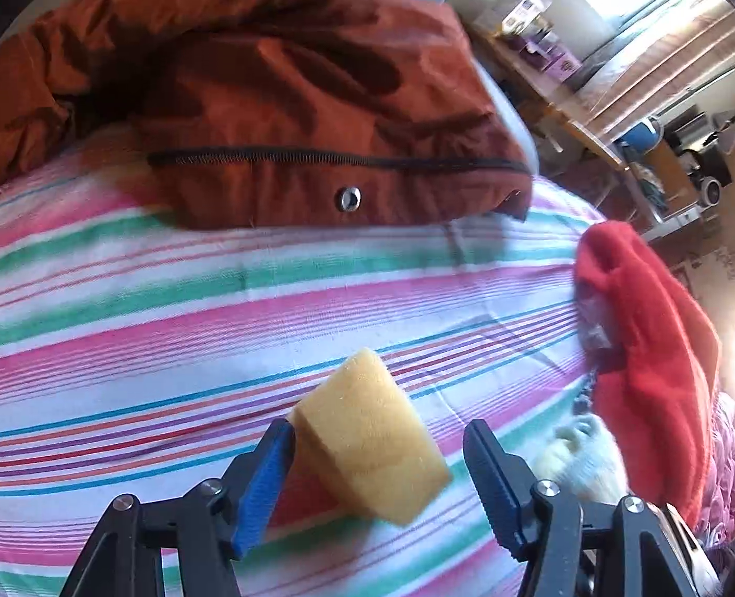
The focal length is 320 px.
The distance from the camera to the yellow sponge block at pixel column 369, row 438 comes out to 9.8 centimeters.
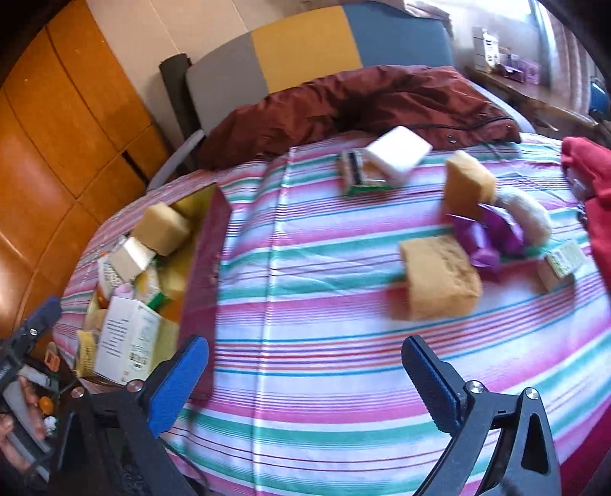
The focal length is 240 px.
The distance from the camera to the purple wrapper at pixel column 485, row 237 comes out to 15.7 centimeters.
